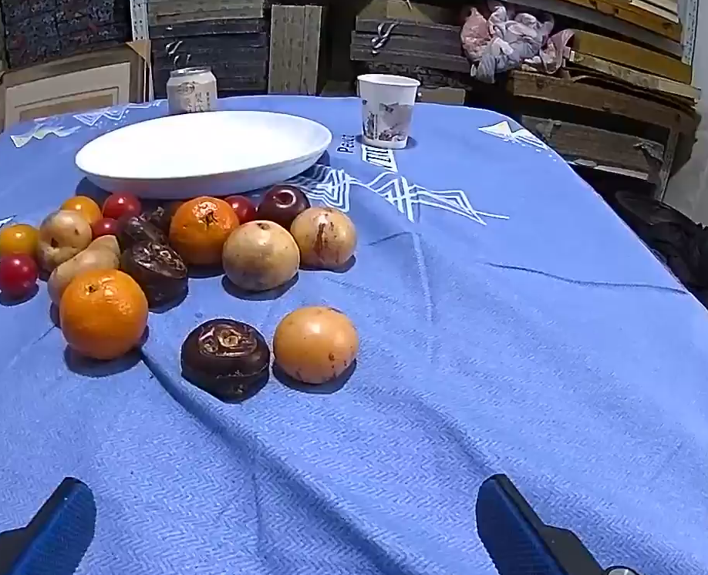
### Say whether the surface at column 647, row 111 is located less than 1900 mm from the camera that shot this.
Yes

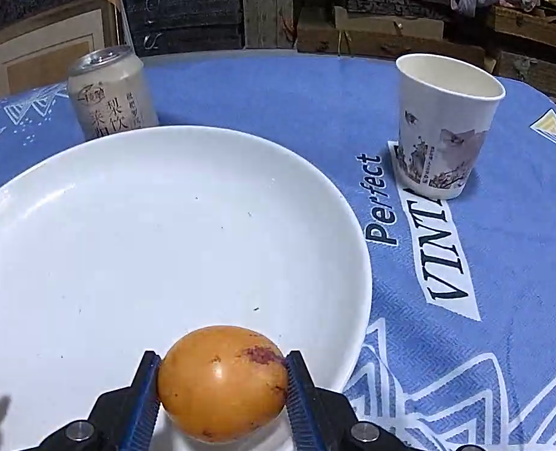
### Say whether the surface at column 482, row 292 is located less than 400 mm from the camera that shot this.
Yes

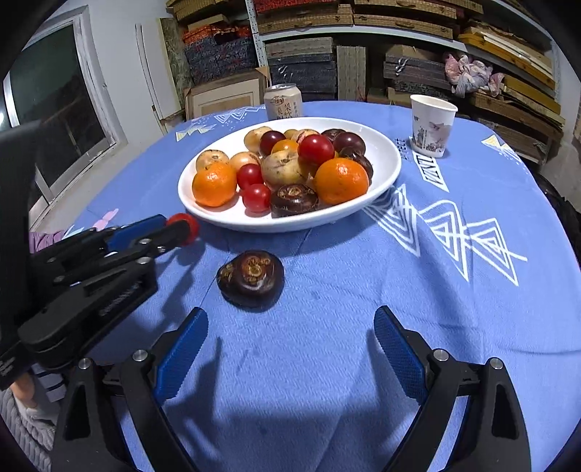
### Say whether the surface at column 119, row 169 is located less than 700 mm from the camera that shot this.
No

